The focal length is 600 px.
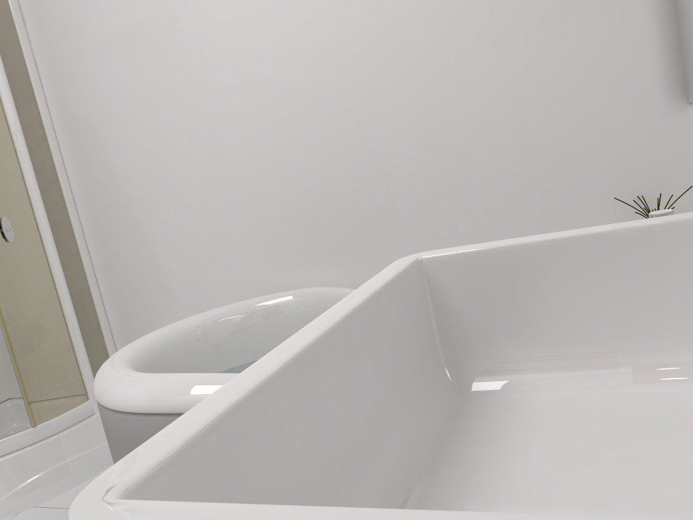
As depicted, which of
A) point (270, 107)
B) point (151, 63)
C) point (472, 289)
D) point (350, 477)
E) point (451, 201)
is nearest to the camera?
point (350, 477)

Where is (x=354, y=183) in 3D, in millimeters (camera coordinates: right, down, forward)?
(29, -288, 2267)

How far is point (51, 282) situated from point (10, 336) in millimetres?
282

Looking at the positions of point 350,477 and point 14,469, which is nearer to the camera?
point 350,477

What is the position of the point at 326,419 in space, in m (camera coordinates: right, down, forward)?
(-0.02, 0.14, 0.54)

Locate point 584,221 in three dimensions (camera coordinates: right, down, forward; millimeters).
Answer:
(788, -127, 1989)

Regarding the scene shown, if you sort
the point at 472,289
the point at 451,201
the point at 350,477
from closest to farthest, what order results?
the point at 350,477, the point at 472,289, the point at 451,201

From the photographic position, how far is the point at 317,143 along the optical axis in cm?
229

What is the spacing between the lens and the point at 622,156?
6.24 feet

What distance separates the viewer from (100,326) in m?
2.84

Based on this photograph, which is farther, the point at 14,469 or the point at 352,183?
the point at 14,469

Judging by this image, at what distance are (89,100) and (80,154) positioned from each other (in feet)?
0.83

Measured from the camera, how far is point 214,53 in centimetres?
237

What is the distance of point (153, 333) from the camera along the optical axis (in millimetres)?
2099

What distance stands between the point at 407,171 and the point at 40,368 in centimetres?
173

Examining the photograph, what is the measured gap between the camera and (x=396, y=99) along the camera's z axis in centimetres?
214

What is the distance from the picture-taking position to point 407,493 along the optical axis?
611mm

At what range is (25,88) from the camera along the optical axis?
2.64 metres

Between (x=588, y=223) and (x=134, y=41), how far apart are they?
1928 mm

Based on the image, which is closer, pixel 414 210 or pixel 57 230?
pixel 414 210

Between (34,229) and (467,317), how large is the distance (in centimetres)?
230

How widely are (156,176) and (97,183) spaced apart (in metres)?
0.34

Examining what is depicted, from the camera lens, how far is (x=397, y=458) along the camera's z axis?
644mm
